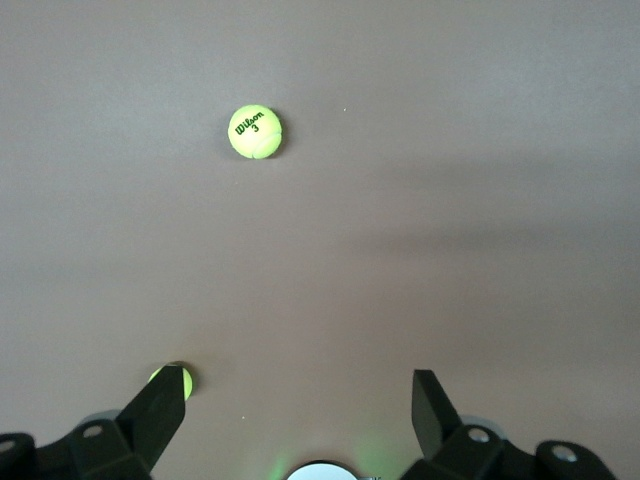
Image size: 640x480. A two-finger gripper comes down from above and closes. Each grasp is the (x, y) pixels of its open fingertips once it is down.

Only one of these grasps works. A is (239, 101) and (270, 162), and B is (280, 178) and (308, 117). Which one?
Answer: A

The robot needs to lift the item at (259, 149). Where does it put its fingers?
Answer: [[255, 98], [257, 164]]

